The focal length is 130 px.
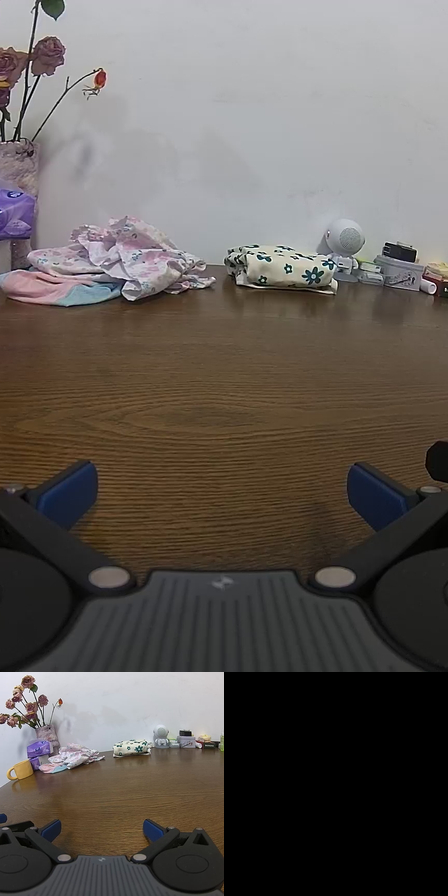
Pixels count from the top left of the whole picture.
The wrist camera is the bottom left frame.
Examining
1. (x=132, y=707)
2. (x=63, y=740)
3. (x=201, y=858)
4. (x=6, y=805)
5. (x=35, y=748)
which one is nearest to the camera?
(x=201, y=858)

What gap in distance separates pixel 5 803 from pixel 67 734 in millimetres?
608

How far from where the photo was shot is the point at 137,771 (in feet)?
1.192

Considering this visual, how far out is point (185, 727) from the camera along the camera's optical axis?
0.651 meters

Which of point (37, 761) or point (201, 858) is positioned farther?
point (37, 761)

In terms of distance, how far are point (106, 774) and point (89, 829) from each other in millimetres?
217

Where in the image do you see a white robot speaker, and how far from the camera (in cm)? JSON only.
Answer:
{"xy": [161, 736], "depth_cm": 64.8}

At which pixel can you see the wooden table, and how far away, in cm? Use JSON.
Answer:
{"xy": [111, 793], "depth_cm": 27.0}

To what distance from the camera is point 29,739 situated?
807 millimetres

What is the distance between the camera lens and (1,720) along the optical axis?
1.681ft

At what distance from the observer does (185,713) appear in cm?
61.2

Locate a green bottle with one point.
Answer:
(222,740)

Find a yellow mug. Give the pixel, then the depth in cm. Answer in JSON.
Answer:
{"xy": [20, 769], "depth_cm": 50.9}

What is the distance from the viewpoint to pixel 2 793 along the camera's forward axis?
0.387 m

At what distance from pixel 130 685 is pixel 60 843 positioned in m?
0.816

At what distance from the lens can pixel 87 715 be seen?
70.4 cm

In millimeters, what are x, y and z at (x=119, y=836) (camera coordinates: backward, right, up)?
(-157, 11, -67)

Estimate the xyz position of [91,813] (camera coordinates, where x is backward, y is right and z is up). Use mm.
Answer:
(-213, -35, -50)

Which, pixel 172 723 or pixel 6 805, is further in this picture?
pixel 172 723

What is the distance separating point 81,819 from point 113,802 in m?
0.068

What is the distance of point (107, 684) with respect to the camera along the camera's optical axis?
603 mm
